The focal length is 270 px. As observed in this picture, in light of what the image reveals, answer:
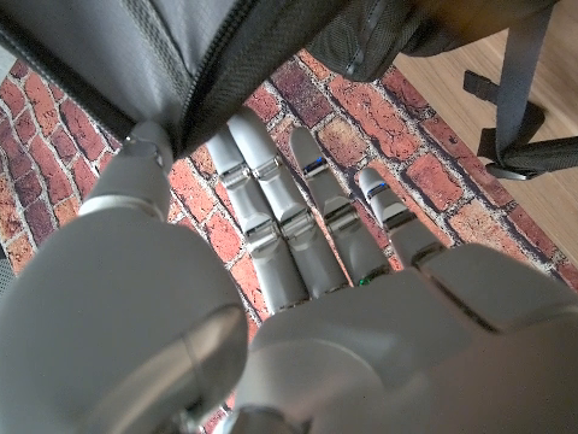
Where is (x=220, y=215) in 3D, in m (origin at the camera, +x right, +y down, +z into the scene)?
(-0.127, -0.003, 0.511)

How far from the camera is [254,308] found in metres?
0.480

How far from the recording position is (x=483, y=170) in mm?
421

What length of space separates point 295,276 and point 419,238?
0.164 feet

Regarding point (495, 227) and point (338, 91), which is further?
point (338, 91)

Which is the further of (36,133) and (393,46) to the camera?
(36,133)

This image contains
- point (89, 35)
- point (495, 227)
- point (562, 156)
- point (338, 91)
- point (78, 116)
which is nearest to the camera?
point (89, 35)

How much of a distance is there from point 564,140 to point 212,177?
1.568 ft

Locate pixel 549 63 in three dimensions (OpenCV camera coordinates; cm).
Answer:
(23.5, -12.7, 23.5)

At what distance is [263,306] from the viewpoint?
1.557ft

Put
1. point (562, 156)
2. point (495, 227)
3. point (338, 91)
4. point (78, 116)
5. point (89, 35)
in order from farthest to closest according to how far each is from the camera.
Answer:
point (78, 116), point (338, 91), point (495, 227), point (562, 156), point (89, 35)

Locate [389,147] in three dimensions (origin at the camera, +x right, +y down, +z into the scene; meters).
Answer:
(0.171, -0.107, 0.449)

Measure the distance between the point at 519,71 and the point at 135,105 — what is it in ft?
0.851

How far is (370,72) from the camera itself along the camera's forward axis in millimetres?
216

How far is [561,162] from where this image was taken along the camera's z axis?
0.601 feet

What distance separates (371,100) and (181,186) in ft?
1.275

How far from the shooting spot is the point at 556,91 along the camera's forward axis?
0.245 m

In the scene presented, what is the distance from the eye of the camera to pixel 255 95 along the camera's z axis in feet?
1.691

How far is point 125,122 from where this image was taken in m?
0.106

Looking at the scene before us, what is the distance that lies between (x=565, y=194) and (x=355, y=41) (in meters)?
0.324

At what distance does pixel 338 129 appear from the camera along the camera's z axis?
0.471 metres

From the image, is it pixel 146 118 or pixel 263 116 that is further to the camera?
pixel 263 116

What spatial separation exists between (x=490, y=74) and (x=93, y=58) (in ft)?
1.232
